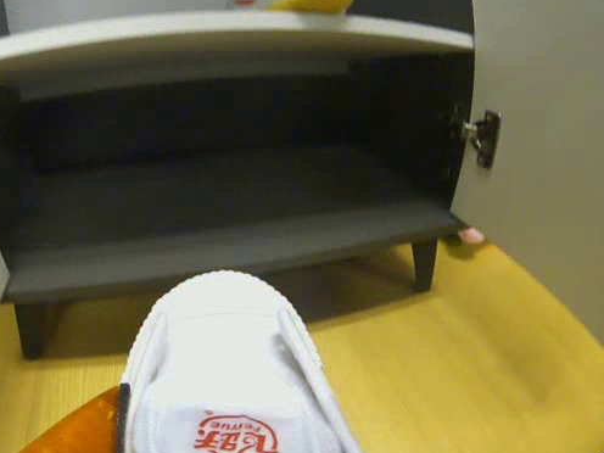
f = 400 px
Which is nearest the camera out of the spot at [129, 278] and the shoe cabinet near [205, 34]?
The shoe cabinet near [205, 34].

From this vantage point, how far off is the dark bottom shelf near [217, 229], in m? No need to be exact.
Approx. 0.33 m.

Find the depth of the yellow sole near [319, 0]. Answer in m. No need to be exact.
Approx. 0.23 m.

